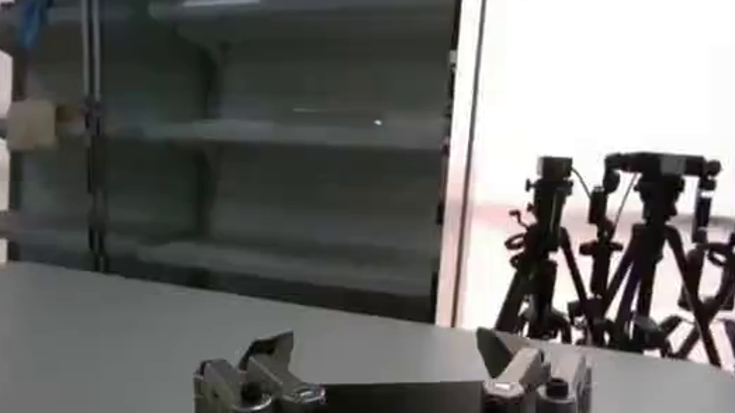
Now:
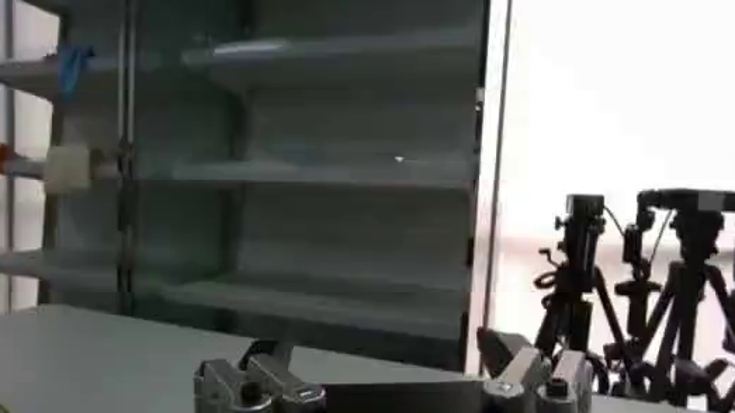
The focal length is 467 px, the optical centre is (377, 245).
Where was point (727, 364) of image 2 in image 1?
[681, 320]
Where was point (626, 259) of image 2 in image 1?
[591, 220]
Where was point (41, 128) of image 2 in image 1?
[1, 83]
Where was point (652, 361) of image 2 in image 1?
[613, 318]
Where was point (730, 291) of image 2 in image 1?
[687, 252]
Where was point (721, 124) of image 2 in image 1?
[689, 90]
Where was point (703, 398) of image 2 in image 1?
[656, 351]
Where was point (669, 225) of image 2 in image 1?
[633, 188]
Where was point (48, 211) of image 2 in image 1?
[13, 170]
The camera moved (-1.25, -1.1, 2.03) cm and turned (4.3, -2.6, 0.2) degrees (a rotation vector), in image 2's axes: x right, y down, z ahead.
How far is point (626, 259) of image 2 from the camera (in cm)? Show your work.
In image 1: (591, 220)
Lens distortion: small
Corrected for the turn = (591, 220) rotated by (-4.3, 2.6, -0.2) degrees = (617, 254)
Disparity in x = 617 - 626 = -9 px, too small to triangulate
Depth by eye ≈ 111.0 cm
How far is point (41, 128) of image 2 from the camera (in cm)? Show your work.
In image 1: (1, 83)
Lens distortion: small
Corrected for the turn = (1, 83) rotated by (-4.3, 2.6, -0.2) degrees = (42, 127)
Disparity in x = 42 - 41 = 1 px, too small to triangulate
Depth by eye ≈ 232.8 cm
